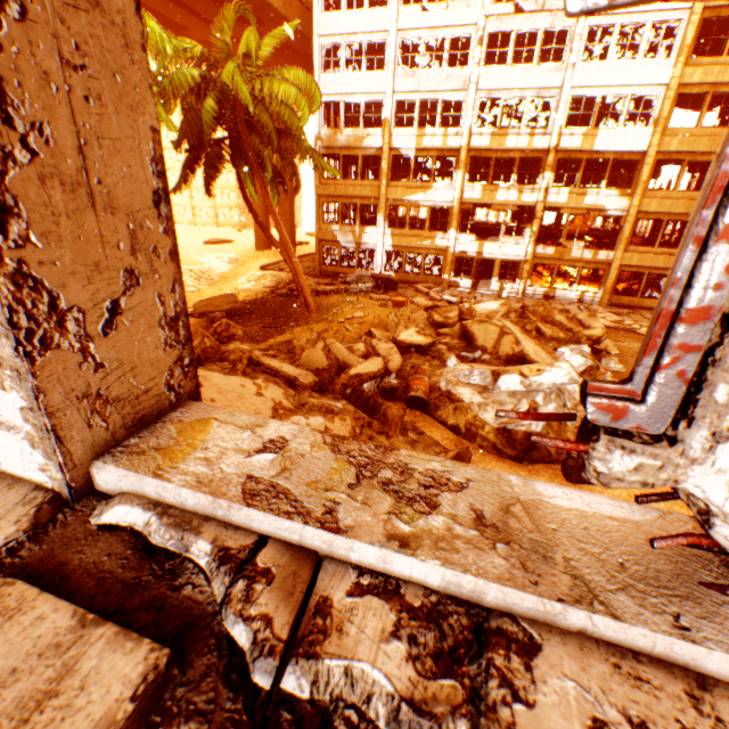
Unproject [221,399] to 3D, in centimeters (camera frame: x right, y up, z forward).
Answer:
(-238, -58, 606)

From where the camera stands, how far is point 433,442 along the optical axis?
7.78 meters

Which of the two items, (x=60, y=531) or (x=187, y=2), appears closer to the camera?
(x=60, y=531)

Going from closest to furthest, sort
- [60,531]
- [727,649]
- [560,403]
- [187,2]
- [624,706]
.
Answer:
[624,706] → [727,649] → [60,531] → [560,403] → [187,2]

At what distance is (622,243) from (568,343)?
574 inches

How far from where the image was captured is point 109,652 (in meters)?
0.74

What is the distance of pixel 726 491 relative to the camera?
2.39ft

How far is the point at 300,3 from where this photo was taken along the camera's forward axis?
25.3m

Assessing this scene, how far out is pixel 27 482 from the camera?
1153mm

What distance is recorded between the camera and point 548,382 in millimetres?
8297

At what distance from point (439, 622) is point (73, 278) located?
1.30 meters

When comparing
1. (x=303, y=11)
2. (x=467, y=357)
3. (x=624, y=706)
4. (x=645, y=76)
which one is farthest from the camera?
(x=303, y=11)

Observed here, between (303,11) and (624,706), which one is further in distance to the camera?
(303,11)

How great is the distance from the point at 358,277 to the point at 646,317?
1701 centimetres

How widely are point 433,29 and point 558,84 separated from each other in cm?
781

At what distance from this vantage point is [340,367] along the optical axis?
29.6 feet

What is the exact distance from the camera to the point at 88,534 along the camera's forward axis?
1.05m

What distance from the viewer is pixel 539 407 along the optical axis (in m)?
8.20

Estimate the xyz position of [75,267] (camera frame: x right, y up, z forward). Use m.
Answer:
(-0.81, 0.27, 1.02)

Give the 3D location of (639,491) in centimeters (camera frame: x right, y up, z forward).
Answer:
(542, -250, 718)

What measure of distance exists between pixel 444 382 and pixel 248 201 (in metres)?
14.9

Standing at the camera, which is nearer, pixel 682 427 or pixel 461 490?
pixel 682 427

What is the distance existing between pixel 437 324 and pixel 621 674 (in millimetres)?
12618
